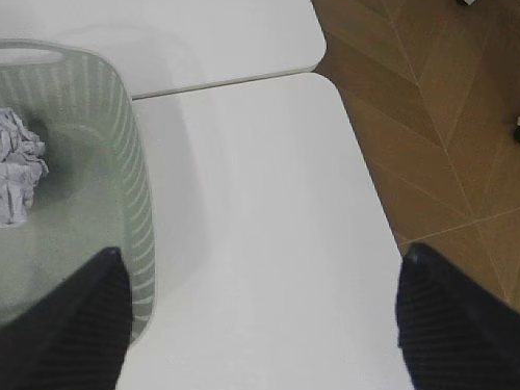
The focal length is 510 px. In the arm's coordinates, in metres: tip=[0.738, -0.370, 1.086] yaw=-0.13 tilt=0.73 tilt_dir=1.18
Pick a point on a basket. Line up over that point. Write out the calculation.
Basket: pixel (130, 184)
Spot straight below the gripper: (169, 286)
Gap right in the image ≈ -0.035 m
Gap up in the image ≈ 0.076 m
Image right, in the arm's axes = (cos(yaw), sin(yaw)) = (cos(-0.13), sin(-0.13)) = (0.992, -0.130)
Image up, in the arm's axes = (-sin(yaw), cos(yaw)) = (0.130, 0.992)
Move = gap right × image right + gap up × image up = -0.035 × (0.992, -0.130) + 0.076 × (0.130, 0.992) = (-0.025, 0.080) m
Goal = tip + move = (0.738, -0.370) + (-0.025, 0.080) = (0.713, -0.290) m
Length of the move = √((-0.025)² + 0.080²) = 0.084 m
Lined up before moving (within 0.02 m)? 0.084 ≥ 0.02, so no
